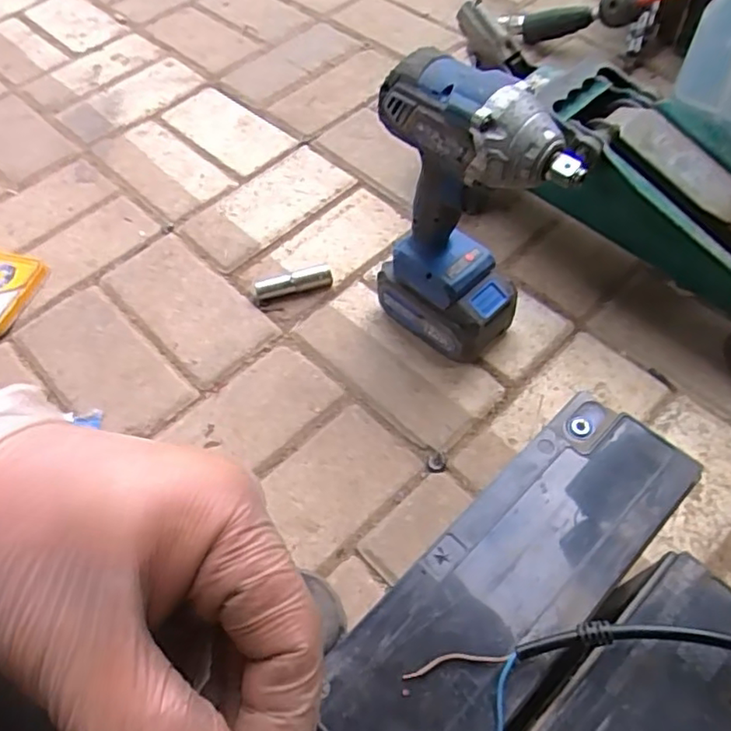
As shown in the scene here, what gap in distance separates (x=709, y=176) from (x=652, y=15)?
0.359 metres

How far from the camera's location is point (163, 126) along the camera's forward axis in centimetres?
77.1

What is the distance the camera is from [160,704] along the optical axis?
0.436ft

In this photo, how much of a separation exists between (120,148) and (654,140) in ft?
1.977

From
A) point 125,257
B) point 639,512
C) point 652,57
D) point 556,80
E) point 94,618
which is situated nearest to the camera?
point 94,618

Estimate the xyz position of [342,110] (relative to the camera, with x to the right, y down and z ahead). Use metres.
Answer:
(-0.029, -0.323, 0.767)

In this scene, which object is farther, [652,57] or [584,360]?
[652,57]

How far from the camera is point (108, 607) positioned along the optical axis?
134mm

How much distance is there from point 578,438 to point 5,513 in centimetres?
27.1

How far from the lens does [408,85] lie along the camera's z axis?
1.282 feet

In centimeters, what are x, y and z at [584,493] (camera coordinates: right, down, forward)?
(10.9, 6.4, 30.2)

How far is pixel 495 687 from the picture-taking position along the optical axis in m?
0.256

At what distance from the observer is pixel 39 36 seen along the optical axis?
92.4cm

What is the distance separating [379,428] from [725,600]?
0.975 feet

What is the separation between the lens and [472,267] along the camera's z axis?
502mm

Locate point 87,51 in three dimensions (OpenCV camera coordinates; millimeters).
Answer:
(-399, -451, 870)

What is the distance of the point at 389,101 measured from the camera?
1.316 ft

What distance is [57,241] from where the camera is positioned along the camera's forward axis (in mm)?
672

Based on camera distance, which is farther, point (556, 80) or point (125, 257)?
point (125, 257)

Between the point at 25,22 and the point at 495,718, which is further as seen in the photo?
the point at 25,22

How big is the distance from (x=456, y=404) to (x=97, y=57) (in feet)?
2.406

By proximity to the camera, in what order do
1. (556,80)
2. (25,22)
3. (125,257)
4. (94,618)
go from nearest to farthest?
(94,618) < (556,80) < (125,257) < (25,22)

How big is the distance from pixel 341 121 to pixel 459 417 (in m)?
0.427
